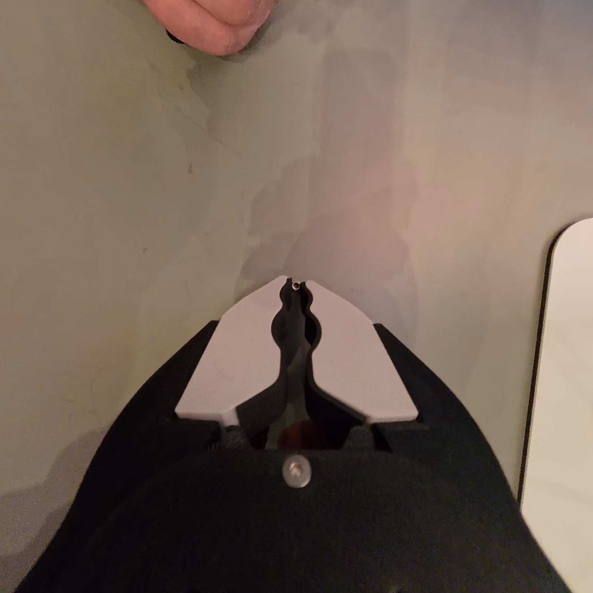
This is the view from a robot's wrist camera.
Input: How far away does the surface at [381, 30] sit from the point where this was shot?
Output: around 15.5 cm
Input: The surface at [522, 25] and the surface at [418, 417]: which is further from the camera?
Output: the surface at [522, 25]
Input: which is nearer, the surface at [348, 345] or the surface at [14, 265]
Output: the surface at [348, 345]
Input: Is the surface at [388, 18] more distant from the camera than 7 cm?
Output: yes
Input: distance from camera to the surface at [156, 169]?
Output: around 14.6 cm
